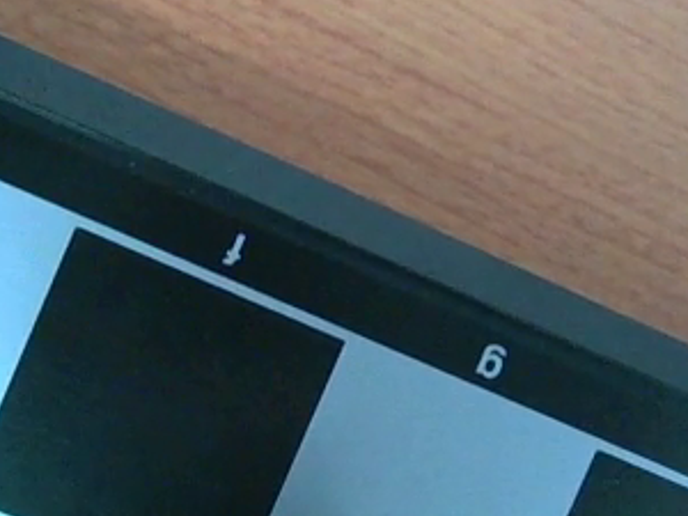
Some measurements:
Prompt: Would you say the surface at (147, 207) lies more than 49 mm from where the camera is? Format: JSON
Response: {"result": true}

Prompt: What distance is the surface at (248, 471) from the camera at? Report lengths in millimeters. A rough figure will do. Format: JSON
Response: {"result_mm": 97}

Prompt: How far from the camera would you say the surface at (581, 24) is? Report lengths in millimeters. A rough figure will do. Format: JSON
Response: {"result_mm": 121}

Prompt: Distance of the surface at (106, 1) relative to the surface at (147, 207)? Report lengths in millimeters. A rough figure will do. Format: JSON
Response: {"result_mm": 32}

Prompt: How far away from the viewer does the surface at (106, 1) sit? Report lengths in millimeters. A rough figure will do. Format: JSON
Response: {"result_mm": 111}

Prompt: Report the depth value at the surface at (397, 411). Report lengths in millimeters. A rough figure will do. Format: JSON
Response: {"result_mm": 100}

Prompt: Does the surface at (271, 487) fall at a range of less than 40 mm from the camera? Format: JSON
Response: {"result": false}

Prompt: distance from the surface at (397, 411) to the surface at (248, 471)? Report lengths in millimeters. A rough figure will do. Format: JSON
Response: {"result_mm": 18}

